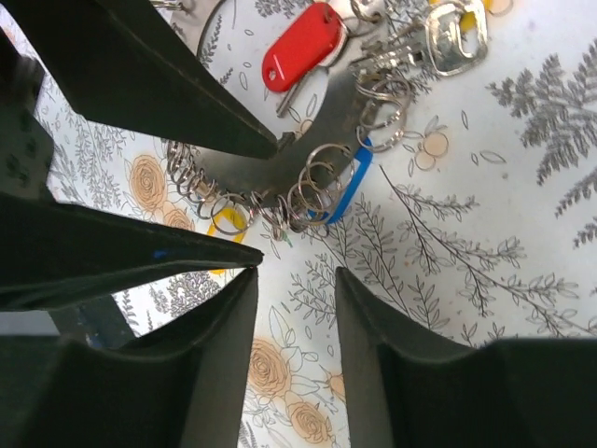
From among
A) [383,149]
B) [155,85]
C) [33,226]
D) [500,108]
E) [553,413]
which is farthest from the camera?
[383,149]

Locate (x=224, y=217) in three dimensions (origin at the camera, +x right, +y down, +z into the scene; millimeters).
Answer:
(-45, -6, 220)

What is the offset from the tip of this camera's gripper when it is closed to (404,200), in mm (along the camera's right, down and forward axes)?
(48, -31, 12)

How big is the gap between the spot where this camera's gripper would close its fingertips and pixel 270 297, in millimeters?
69

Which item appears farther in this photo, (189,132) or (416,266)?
(416,266)

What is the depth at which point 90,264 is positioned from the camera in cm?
8.3

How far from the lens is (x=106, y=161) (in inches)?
10.90

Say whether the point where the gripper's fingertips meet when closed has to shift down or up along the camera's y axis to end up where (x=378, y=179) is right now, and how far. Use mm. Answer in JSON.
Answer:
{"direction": "up", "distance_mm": 41}

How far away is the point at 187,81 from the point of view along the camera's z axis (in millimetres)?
112

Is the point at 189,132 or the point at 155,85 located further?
the point at 189,132

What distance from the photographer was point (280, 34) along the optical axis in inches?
7.01

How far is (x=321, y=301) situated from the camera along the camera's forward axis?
19.5 cm

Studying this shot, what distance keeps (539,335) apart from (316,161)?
119 mm

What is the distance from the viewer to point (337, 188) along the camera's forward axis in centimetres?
17.6

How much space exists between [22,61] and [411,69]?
0.144 metres

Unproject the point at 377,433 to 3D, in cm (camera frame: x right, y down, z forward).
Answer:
(1.5, 3.9, 6.9)

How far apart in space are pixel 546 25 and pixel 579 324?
10.7 cm

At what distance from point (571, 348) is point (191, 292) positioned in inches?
9.53

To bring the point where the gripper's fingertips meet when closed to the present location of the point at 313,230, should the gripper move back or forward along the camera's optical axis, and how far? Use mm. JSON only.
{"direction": "forward", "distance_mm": 40}

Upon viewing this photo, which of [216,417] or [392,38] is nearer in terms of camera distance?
[216,417]

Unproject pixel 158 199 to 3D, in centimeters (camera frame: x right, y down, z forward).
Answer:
(-9.7, -2.0, 25.2)

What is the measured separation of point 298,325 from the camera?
20.6 cm

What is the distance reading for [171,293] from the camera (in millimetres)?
264

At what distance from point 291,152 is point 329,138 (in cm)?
2.3

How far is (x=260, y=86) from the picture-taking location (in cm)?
19.0

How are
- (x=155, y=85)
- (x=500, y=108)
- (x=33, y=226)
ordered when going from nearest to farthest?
(x=33, y=226) < (x=155, y=85) < (x=500, y=108)

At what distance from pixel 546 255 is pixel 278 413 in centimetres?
17.6
